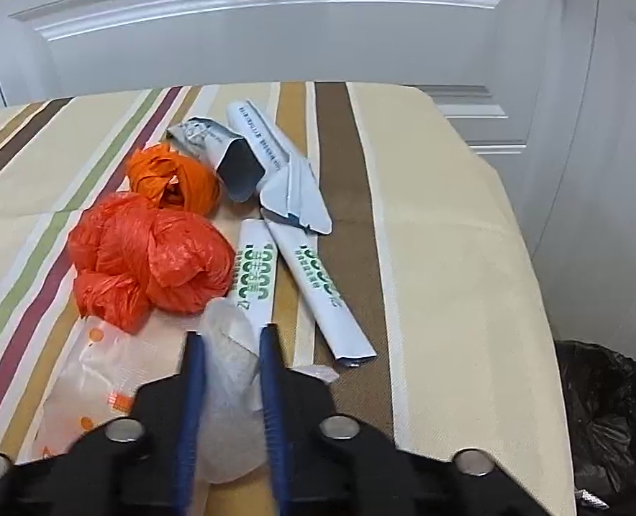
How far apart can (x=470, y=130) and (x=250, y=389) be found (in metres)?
0.599

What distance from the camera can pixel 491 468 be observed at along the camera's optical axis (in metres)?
0.072

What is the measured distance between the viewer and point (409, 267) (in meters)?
0.208

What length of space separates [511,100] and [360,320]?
1.801ft

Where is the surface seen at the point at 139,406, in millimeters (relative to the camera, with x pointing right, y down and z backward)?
(-37, 33, -86)

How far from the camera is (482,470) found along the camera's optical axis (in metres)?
0.072

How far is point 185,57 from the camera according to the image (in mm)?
480

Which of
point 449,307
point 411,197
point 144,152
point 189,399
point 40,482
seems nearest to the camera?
point 40,482

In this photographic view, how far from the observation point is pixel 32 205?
0.813 ft

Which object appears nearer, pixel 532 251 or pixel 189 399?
pixel 189 399

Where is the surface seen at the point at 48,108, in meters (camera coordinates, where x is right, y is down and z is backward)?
(-0.276, -0.158, -0.379)

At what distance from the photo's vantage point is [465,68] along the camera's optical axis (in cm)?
54.3

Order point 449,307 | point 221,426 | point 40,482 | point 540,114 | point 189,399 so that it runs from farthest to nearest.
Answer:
point 540,114 > point 449,307 > point 221,426 > point 189,399 > point 40,482

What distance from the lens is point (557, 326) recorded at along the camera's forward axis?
0.652 meters

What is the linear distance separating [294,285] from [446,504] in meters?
0.138

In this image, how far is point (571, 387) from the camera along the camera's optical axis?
0.455 meters

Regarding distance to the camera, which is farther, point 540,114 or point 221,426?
point 540,114

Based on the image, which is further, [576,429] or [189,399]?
[576,429]

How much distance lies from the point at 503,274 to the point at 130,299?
0.565 ft

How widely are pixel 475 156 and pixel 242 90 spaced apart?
0.705 feet

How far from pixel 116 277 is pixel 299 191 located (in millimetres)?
101

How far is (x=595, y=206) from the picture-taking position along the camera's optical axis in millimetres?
536

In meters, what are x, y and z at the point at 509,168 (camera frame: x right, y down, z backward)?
(0.317, -0.139, -0.665)
